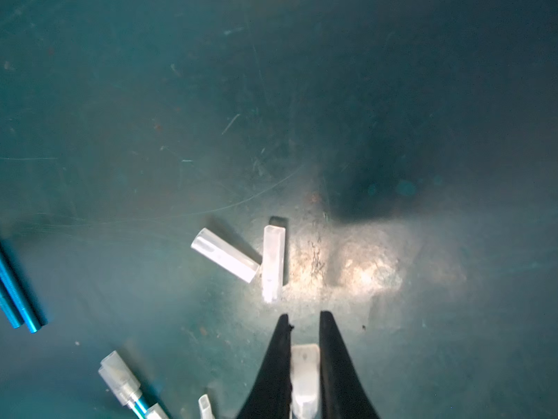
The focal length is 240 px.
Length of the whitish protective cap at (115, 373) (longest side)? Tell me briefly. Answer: Judging from the image, the whitish protective cap at (115, 373) is about 4.7 centimeters long.
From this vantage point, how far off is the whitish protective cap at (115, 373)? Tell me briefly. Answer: The whitish protective cap at (115, 373) is at a depth of 21.2 centimeters.
